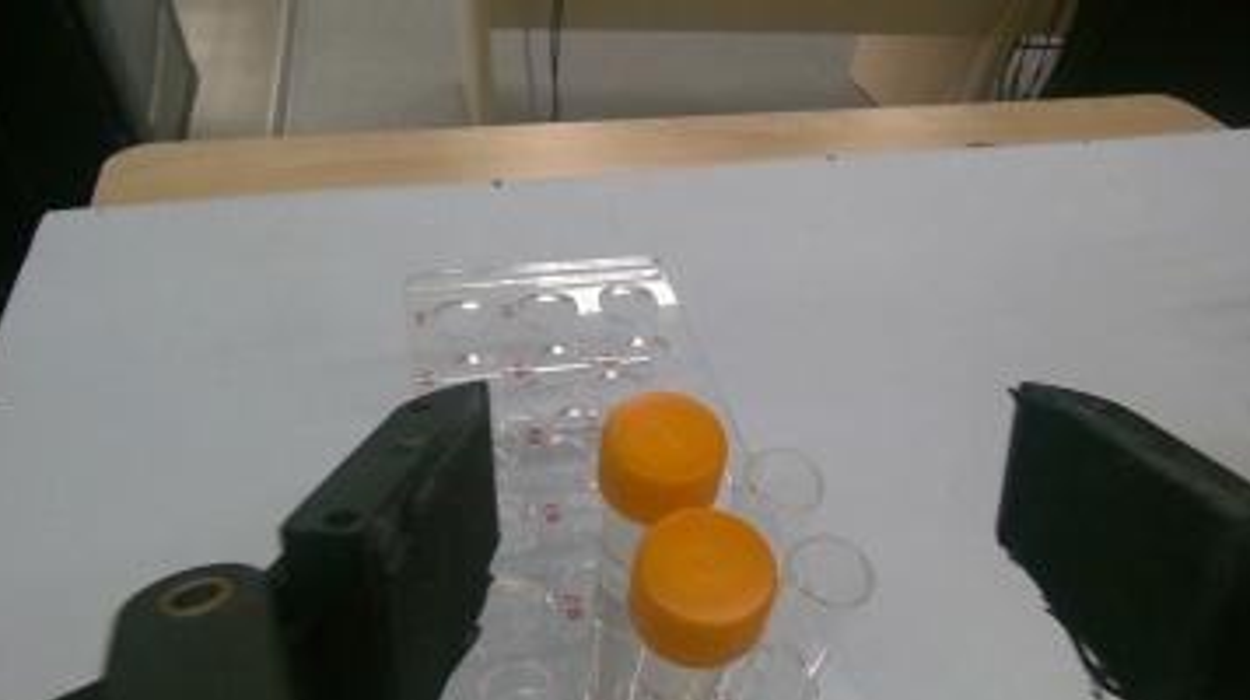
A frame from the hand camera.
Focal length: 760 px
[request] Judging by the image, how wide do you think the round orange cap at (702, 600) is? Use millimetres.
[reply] 20 mm
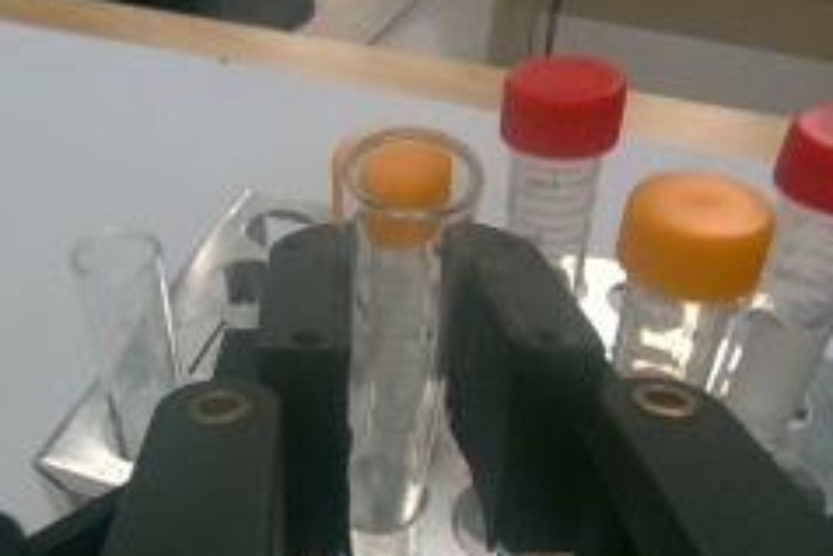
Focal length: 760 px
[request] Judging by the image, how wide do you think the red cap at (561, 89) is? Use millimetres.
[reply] 20 mm
